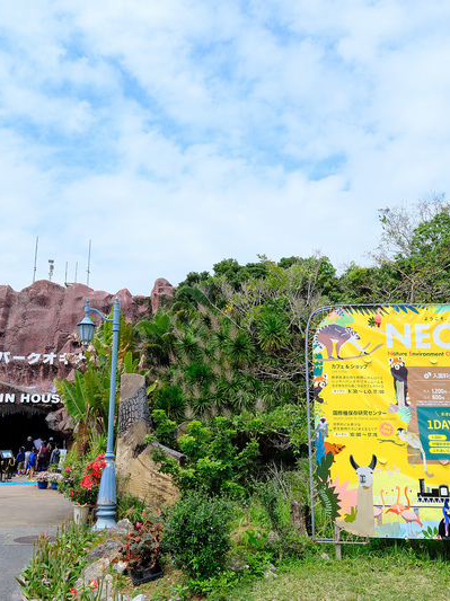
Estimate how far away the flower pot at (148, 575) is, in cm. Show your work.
Endpoints: (130, 578), (162, 568)
Actual size ≈ 36.6 cm
Apparent size = √((162 − 130)² + (578 − 568)²) = 34 px
Focal length ≈ 530 px
Distance from the camera = focal length × actual size / apparent size = 530 × 36.6 / 34 = 570.5 cm
